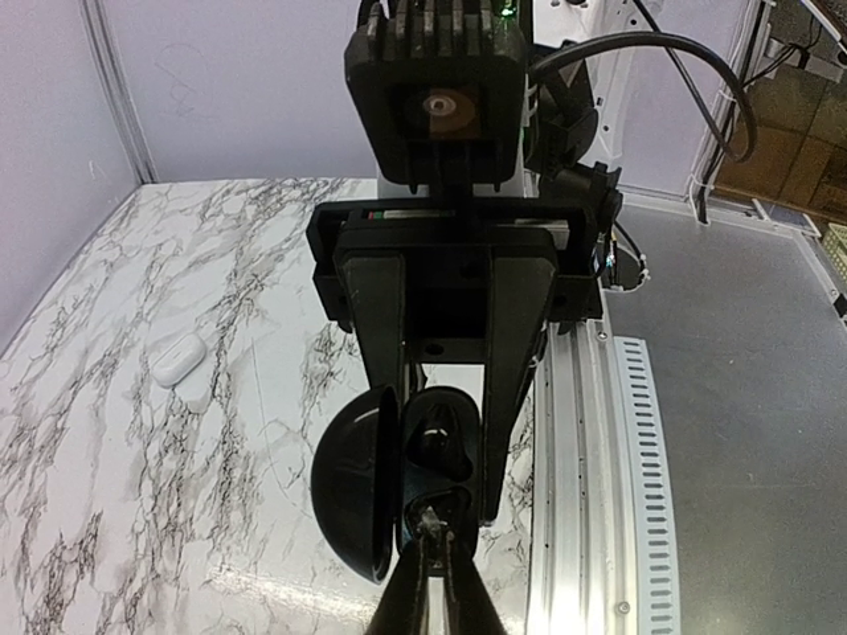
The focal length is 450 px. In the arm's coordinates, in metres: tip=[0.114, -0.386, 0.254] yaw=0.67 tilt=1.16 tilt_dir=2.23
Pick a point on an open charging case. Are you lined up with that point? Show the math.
Open charging case: at (355, 483)
Spot straight below the gripper: (435, 559)
Offset right in the image ≈ -0.017 m
Offset up in the image ≈ 0.014 m
Image right, in the arm's axes = (cos(yaw), sin(yaw)) = (cos(0.67), sin(0.67)) = (0.784, 0.621)
Image up, in the arm's axes = (-sin(yaw), cos(yaw)) = (-0.621, 0.784)
Move = offset right × image right + offset up × image up = -0.017 × (0.784, 0.621) + 0.014 × (-0.621, 0.784) = (-0.022, 0.000) m
Goal = tip + move = (0.114, -0.386) + (-0.022, 0.000) = (0.092, -0.386) m
Length of the move = √((-0.022)² + 0.000²) = 0.022 m
Lined up (within 0.02 m)? 0.022 ≥ 0.02, so no
